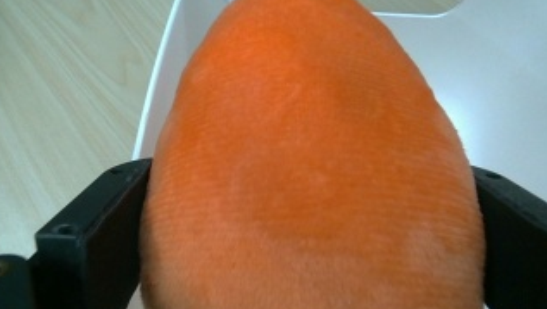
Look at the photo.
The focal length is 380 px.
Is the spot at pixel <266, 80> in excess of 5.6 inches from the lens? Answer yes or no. No
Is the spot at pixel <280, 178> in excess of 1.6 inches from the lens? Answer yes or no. Yes
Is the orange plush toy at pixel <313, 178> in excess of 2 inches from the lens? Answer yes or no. Yes
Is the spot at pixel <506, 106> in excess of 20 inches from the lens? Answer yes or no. No
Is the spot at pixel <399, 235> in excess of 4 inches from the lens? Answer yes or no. No
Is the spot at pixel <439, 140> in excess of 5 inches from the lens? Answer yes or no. No
